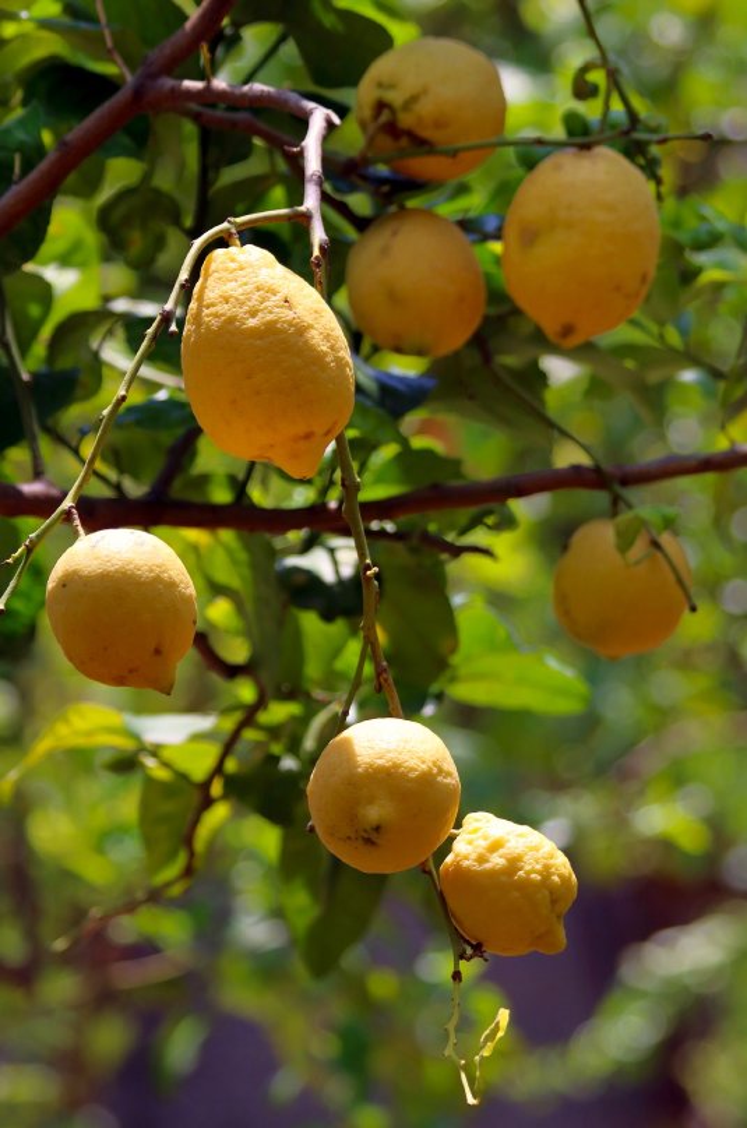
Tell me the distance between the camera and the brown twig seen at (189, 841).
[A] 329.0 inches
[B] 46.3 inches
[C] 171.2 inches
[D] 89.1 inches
[B] 46.3 inches

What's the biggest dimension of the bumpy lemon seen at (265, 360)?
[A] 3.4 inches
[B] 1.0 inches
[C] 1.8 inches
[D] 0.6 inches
[A] 3.4 inches

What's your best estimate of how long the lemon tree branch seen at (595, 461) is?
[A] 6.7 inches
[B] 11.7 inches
[A] 6.7 inches

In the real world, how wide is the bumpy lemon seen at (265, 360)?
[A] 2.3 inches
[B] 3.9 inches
[A] 2.3 inches

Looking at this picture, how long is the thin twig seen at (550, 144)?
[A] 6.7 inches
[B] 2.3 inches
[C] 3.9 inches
[A] 6.7 inches

